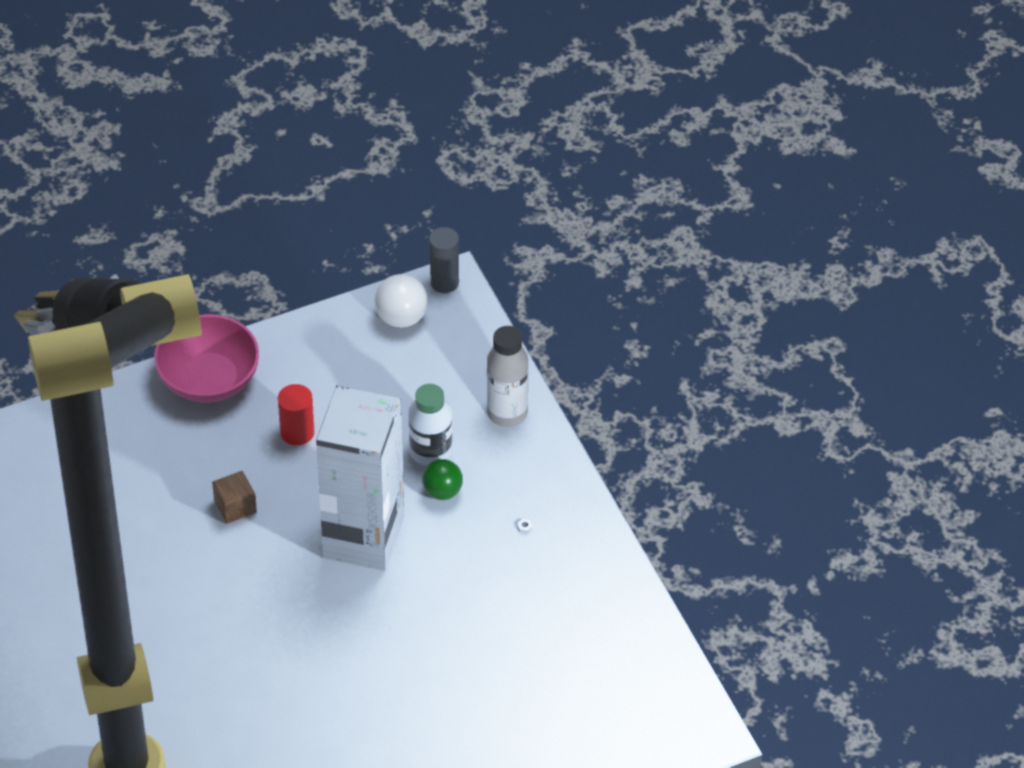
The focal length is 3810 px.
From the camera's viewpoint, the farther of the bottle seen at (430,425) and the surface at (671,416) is the surface at (671,416).
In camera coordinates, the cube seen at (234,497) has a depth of 3.9 metres.
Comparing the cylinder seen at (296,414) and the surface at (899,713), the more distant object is the surface at (899,713).
